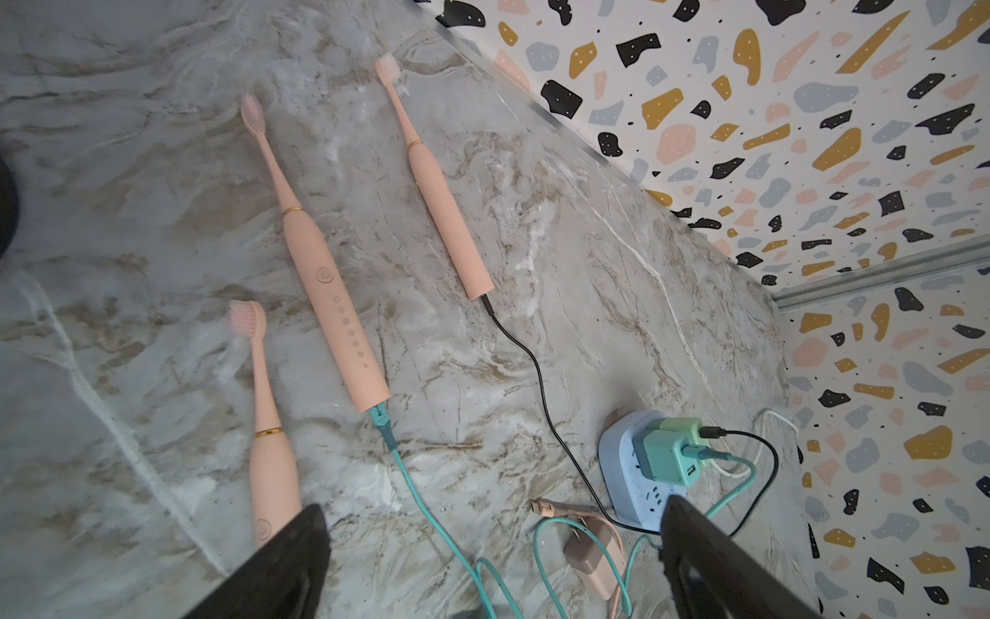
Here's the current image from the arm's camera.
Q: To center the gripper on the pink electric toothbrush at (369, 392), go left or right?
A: left
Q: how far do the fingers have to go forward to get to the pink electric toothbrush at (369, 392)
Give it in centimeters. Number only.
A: 12.5
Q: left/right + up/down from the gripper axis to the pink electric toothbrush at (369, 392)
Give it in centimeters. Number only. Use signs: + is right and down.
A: (-8.0, 5.6)
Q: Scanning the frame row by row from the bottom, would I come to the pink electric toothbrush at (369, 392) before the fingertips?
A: no
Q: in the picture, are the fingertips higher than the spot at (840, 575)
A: yes
